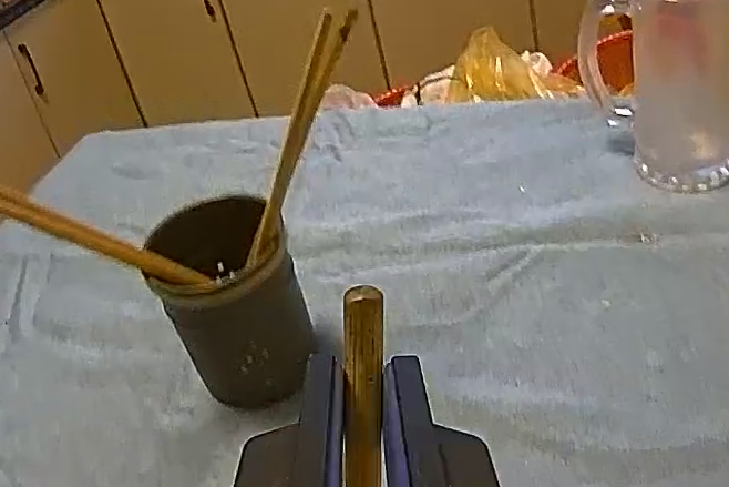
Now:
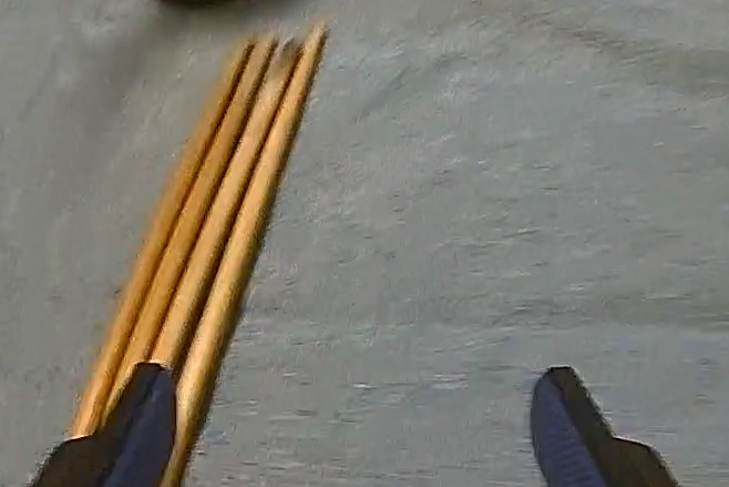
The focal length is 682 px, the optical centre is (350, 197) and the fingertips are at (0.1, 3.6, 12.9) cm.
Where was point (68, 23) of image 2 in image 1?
[142, 406]
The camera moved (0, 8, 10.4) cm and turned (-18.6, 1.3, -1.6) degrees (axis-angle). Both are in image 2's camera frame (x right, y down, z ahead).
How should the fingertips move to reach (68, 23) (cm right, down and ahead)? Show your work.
In image 1: (142, 406)
Lens distortion: too large to triangulate
Depth by eye ≈ 31.2 cm
Right of the camera ≈ -14.1 cm
Down from the camera ≈ -8.7 cm
Offset = (right, down, depth) - fingertips = (-14.1, -8.7, 31.2) - (0.1, 3.6, 12.9) = (-14.2, -12.3, 18.3) cm
If I closed now, would that point be between the fingertips? no
